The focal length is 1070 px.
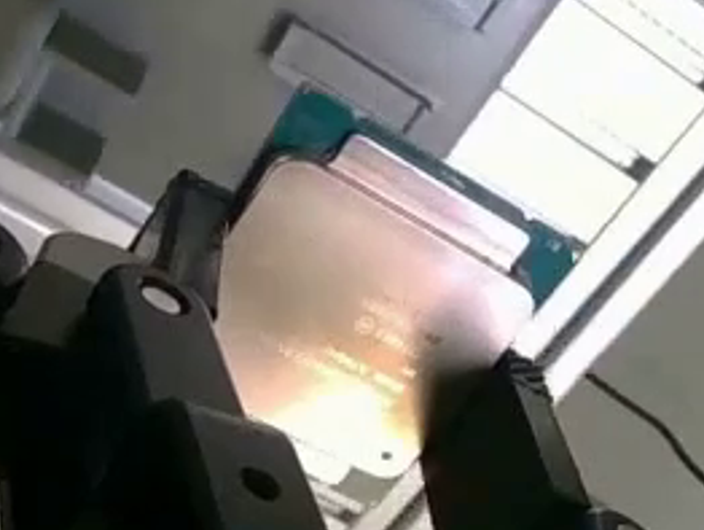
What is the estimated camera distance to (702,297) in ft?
4.64

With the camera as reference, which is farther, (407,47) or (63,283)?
(407,47)

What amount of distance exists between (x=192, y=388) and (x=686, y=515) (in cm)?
161.9

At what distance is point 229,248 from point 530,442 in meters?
0.05

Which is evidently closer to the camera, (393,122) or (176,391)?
(176,391)

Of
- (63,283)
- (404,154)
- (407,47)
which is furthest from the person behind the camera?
(407,47)

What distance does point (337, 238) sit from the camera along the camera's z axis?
13.7 centimetres

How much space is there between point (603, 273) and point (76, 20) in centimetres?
22.1

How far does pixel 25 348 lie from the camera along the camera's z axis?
0.10 metres

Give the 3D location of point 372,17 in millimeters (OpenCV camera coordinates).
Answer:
(7, -83, 368)

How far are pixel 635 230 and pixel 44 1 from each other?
262 millimetres

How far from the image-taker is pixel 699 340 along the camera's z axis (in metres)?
1.44

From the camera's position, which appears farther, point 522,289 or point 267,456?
point 522,289

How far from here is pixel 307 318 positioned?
14.3 cm

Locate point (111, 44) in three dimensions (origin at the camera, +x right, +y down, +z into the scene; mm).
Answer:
(-83, -75, 368)

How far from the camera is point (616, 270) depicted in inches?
16.93

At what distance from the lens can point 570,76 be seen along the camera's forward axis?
1.281 feet

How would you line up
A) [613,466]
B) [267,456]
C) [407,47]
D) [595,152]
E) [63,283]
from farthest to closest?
1. [613,466]
2. [595,152]
3. [407,47]
4. [63,283]
5. [267,456]

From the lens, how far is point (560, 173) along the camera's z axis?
408mm

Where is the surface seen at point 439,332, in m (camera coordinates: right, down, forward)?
(0.012, 0.009, 0.145)

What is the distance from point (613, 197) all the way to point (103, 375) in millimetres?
339

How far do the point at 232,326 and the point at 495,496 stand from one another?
0.04 meters

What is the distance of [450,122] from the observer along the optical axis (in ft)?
1.27
